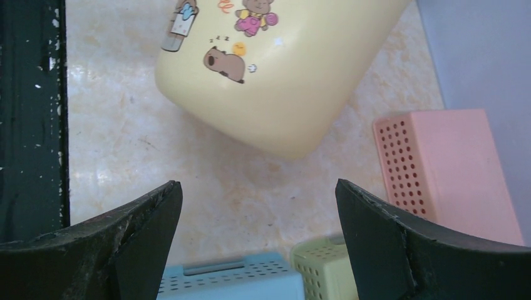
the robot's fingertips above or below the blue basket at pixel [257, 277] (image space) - Above
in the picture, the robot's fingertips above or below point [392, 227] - Above
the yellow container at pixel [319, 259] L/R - Right
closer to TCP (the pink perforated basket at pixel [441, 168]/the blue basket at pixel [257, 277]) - The blue basket
